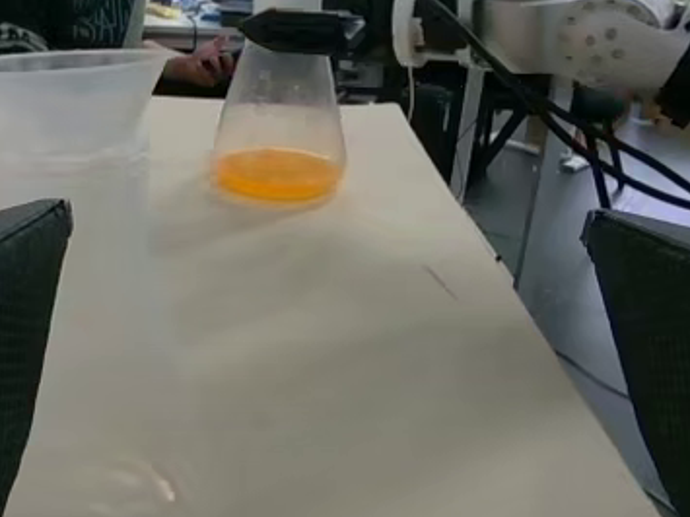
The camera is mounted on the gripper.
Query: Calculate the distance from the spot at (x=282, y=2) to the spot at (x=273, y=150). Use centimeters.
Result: approximately 9 centimeters
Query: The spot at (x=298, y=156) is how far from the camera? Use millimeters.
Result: approximately 464 millimeters
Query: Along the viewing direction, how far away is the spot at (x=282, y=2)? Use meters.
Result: approximately 0.41 meters
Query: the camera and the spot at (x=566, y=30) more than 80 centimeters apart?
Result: no
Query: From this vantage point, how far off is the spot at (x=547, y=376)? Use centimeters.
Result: approximately 37 centimeters
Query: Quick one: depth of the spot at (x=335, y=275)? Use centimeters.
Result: approximately 44 centimeters
